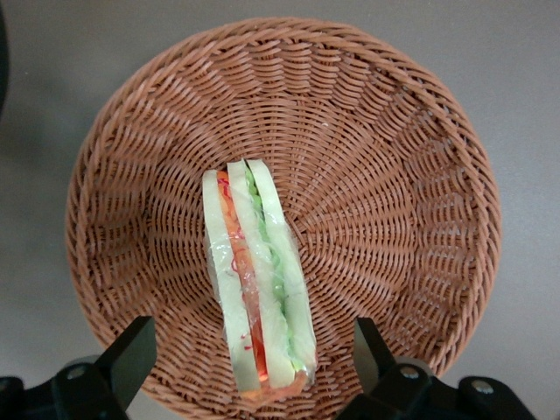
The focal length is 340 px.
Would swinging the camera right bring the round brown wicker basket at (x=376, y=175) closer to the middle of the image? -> Yes.
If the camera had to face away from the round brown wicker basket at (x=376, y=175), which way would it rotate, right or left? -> Left.
